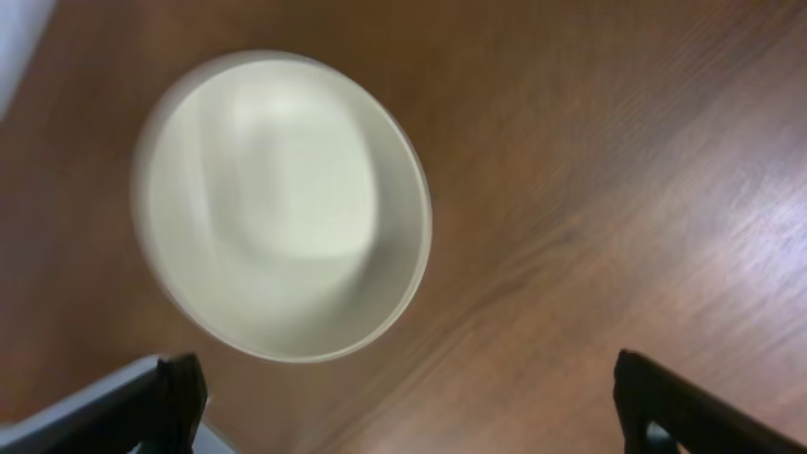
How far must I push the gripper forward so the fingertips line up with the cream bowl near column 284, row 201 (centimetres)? about 22.4 centimetres
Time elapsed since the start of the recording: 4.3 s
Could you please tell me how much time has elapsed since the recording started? 4.3 s
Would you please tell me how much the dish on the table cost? Can't tell from the photo.
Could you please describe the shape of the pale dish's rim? Round.
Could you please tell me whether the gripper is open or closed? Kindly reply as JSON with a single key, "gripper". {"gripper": "open"}
